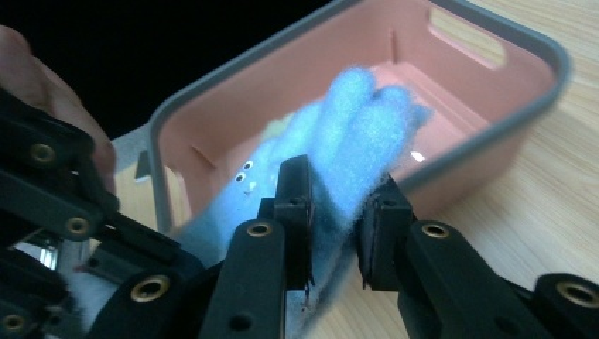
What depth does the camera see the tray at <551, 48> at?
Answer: 17.5 cm
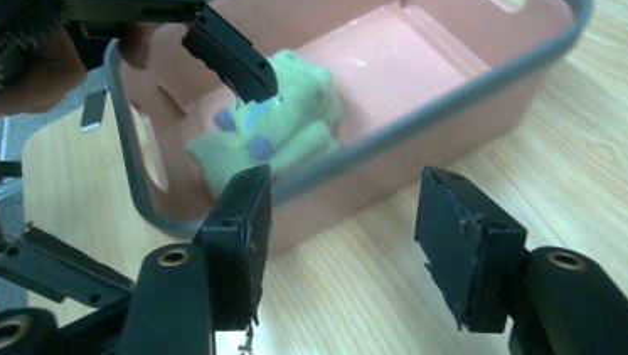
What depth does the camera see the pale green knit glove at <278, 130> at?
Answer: 25.5 cm
